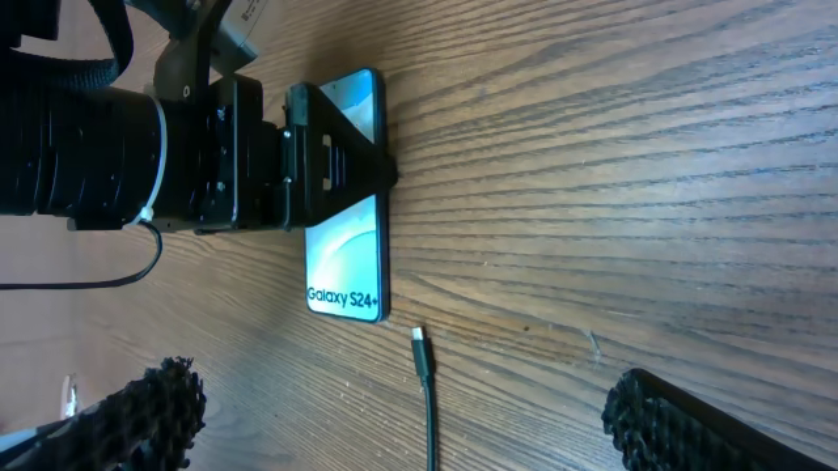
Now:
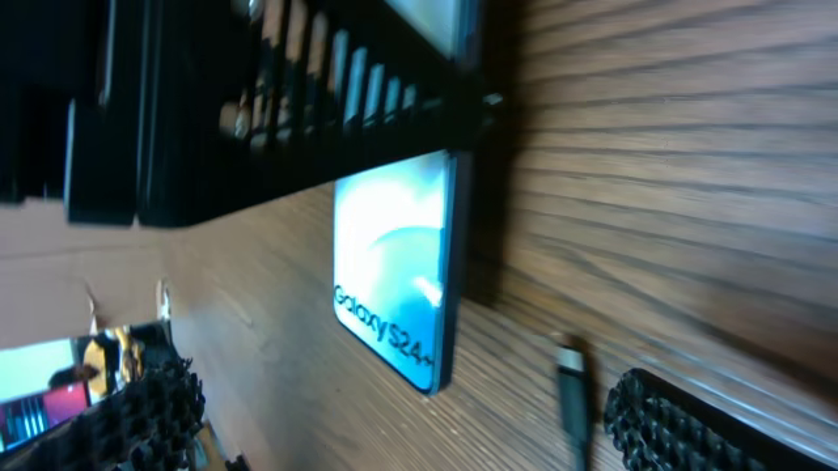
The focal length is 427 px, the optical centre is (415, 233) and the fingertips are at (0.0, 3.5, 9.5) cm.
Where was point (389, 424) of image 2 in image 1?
[317, 425]
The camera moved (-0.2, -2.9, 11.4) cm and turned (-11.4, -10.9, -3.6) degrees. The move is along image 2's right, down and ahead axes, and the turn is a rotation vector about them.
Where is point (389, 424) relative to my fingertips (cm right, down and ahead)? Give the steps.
Same point in image 1: (317, 425)
Lens distortion: small
Without the rotation = (317, 425) rotated by (11.4, 10.9, 3.6) degrees = (395, 323)
Parallax in y = 323 - 424 = -101 px
Pixels from centre = 323 - 233 = 90 px
Depth = (focal length · move down - pixels from centre · move ahead) / parallax = (427 · (-2.9) - 90 · 11.4) / (-101) = (-1238.3 - 1026) / (-101) = -2264.3 / (-101) = 22.4 cm
Right of the camera = (x - centre x) · depth / focal length = (389 - 415) · 22.4 / 427 = -1.4 cm
Down from the camera = (y - centre y) · depth / focal length = (424 - 233) · 22.4 / 427 = 10.0 cm
Offset = (right, down, depth) - fingertips = (-1.4, 10.0, 22.4) - (0.0, 3.5, 9.5) = (-1.4, 6.5, 12.9) cm
Is that point where the fingertips would close? no
